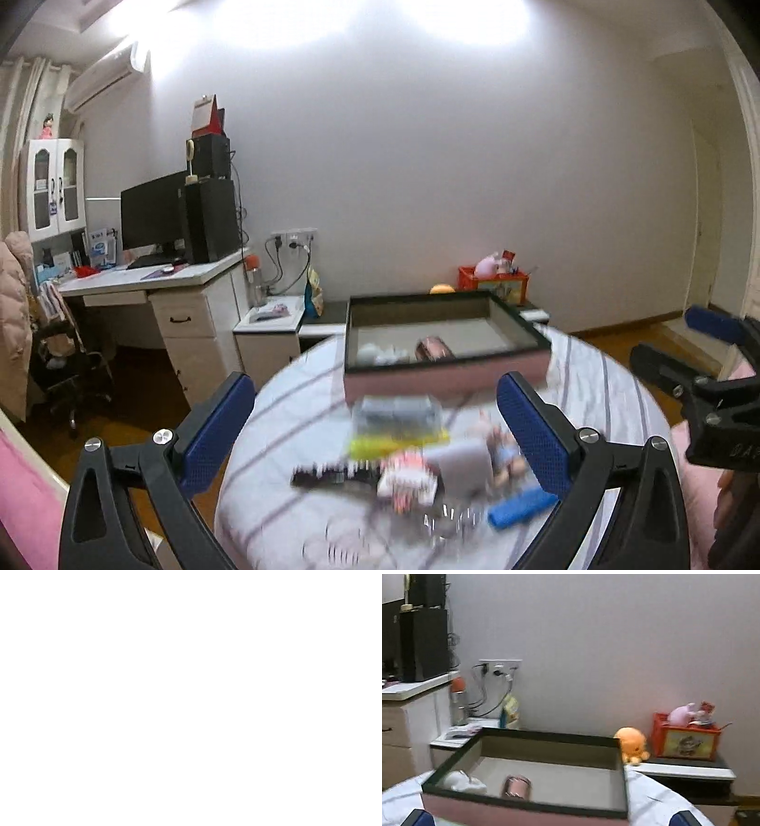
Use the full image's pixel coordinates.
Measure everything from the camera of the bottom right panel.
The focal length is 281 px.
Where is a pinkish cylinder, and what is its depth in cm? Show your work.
Location: (517, 788)
Edges: (502, 785), (531, 788)
Apparent span = √((531 − 502)² + (788 − 785)²) = 29 px
Physical span ≈ 4.3 cm
Depth = focal length × physical span / apparent span = 281 × 4.3 / 29 = 41.7 cm
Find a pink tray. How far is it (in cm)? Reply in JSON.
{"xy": [528, 822], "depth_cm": 33.7}
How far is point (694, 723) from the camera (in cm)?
128.4
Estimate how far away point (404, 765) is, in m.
1.199
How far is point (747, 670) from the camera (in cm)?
124.0
